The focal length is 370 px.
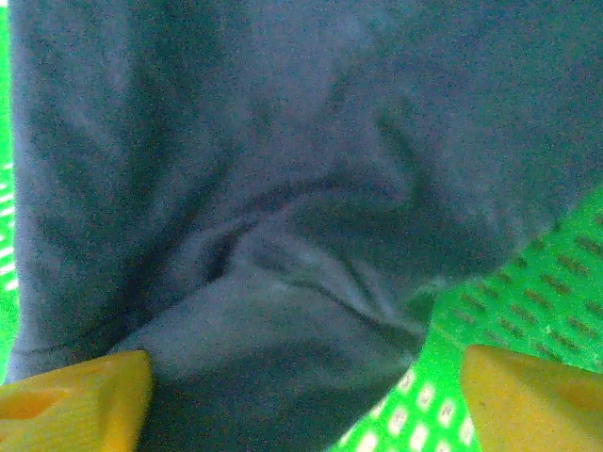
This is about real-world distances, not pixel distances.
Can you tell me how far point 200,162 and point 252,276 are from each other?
0.105 ft

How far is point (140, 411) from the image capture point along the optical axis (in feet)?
0.293

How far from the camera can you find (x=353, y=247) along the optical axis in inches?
3.44

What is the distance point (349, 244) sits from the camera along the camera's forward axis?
0.087 m

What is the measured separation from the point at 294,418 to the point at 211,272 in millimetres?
42

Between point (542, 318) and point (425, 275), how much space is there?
3.9 centimetres

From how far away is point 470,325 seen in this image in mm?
111

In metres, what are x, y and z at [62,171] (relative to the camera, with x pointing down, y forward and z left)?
(-0.012, 0.080, 0.053)

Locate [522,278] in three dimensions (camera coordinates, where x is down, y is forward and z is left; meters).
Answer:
(0.014, 0.099, -0.060)

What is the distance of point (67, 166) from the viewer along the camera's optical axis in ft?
0.265

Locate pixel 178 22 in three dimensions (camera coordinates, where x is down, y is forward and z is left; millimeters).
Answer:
(-47, 84, 29)

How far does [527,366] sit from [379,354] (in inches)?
1.27

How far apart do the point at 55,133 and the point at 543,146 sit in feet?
0.350

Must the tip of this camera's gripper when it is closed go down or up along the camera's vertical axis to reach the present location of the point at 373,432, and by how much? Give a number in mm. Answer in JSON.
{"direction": "down", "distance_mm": 27}

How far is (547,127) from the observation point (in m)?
0.079

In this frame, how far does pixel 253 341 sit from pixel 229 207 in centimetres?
3.5

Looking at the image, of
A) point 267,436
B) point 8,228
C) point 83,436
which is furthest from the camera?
point 8,228

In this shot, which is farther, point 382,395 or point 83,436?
point 382,395

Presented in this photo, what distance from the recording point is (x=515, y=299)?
0.334 ft

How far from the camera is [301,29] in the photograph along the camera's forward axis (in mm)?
85

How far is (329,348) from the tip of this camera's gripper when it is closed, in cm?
0.9

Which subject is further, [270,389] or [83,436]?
[270,389]

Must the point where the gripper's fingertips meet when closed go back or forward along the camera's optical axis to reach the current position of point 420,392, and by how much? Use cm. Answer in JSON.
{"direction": "forward", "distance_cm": 1.8}

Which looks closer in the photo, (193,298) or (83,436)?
(83,436)

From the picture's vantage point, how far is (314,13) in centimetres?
8.4

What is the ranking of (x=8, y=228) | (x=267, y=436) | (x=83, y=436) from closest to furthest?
(x=83, y=436), (x=267, y=436), (x=8, y=228)

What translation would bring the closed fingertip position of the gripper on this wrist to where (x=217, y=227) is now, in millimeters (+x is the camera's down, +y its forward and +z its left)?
(-35, 4, 24)
